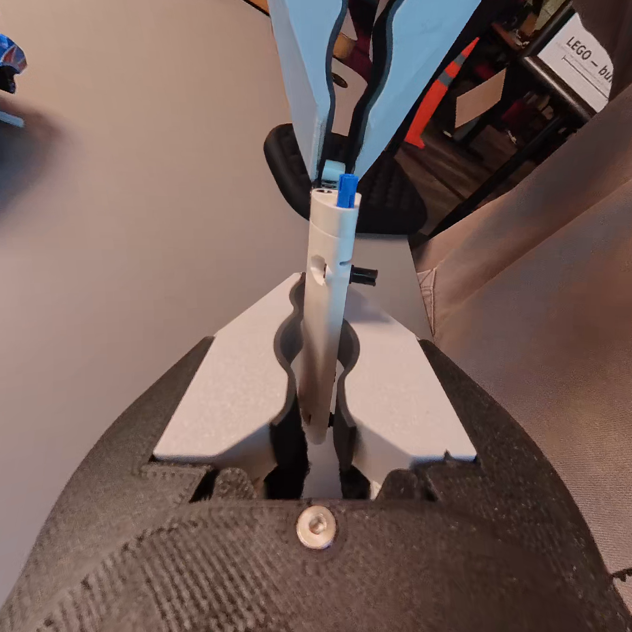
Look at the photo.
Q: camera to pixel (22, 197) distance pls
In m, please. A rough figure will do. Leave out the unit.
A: 0.17
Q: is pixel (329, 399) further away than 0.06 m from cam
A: yes
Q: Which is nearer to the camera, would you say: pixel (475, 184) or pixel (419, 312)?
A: pixel (419, 312)
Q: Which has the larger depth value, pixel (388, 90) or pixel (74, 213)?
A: pixel (74, 213)
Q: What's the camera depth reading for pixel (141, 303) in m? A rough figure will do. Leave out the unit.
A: 0.18
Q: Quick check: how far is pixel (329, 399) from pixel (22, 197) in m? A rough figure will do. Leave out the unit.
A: 0.19
